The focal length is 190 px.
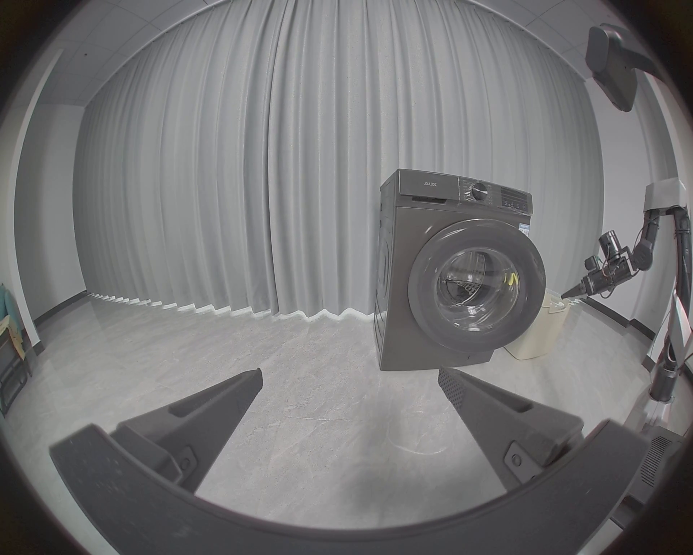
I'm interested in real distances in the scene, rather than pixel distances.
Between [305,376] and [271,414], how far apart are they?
235 millimetres

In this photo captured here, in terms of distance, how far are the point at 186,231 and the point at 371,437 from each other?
63.80 inches

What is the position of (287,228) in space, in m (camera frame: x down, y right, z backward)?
(-0.297, -0.355, -1.108)

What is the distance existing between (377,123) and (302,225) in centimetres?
74.9

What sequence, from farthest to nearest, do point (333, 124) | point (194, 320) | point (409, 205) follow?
point (194, 320), point (333, 124), point (409, 205)

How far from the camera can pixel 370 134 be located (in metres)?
0.897

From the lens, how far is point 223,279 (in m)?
1.231

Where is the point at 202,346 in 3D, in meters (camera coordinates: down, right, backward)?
(0.413, -0.848, -0.907)

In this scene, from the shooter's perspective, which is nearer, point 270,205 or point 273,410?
point 273,410

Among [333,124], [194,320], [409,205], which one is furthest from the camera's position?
[194,320]

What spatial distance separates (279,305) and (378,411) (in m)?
0.906

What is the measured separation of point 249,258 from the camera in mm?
1126

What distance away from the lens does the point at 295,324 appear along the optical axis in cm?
119.9

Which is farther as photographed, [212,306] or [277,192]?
[212,306]

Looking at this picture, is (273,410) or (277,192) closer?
(273,410)

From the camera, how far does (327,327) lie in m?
1.185

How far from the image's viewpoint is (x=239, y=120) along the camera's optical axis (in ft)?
2.744

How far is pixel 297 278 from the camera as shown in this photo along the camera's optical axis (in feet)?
3.983

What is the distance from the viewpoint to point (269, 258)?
111.7 centimetres

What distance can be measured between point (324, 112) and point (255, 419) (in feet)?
5.021

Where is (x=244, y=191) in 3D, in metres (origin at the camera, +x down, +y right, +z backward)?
(-0.515, -0.605, -0.986)

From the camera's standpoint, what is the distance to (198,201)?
997 mm

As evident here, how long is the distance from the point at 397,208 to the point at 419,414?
0.755 meters
